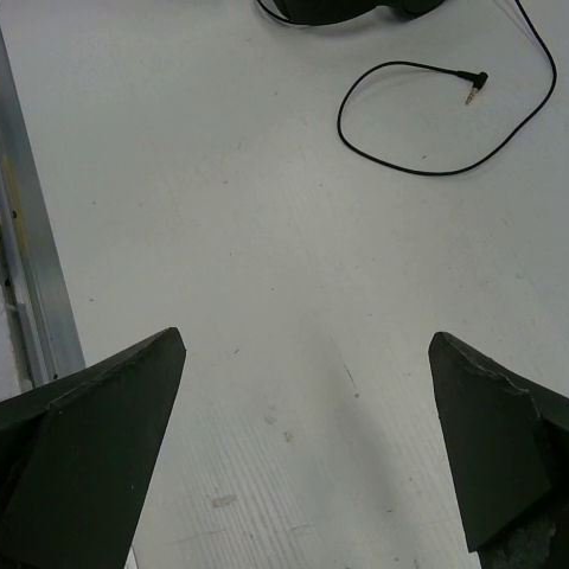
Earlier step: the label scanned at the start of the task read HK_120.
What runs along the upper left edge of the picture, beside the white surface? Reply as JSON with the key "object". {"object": "metal rail"}
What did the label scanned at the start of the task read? HK_120
remaining TCP advance to the metal rail near (5, 203) in mm? Digits only. 202
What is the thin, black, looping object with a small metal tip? It is an audio cable with a headphone plug on its end.
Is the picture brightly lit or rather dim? Rather dim
By how much, and which way, is the metal rail near (5, 203) off to the side of the gripper in mm? Digits only. Use signs: + is right. -250
